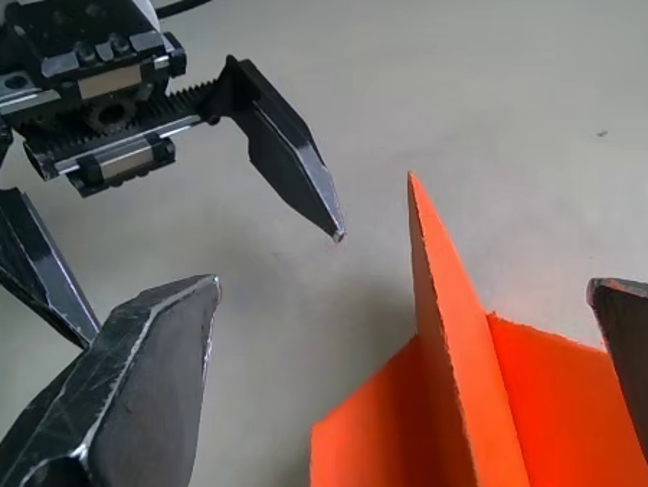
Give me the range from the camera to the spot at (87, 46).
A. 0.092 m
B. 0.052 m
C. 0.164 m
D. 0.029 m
C.
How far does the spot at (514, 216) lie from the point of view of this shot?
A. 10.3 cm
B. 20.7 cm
B.
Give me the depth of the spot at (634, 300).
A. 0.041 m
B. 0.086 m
B.
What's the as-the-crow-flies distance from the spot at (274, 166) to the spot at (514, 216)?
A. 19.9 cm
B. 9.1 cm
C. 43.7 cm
B.
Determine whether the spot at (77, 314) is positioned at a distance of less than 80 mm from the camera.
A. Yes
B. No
B.
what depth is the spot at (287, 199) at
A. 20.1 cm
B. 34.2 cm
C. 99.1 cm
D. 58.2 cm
A.
